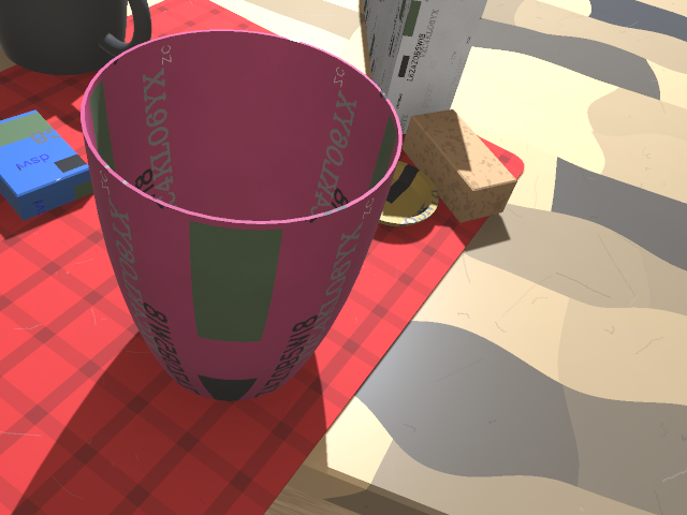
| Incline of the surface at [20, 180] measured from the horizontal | 0° |
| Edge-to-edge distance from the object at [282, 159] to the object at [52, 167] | 7.2 cm |
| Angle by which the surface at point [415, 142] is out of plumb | 0° |
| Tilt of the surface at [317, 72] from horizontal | 90° |
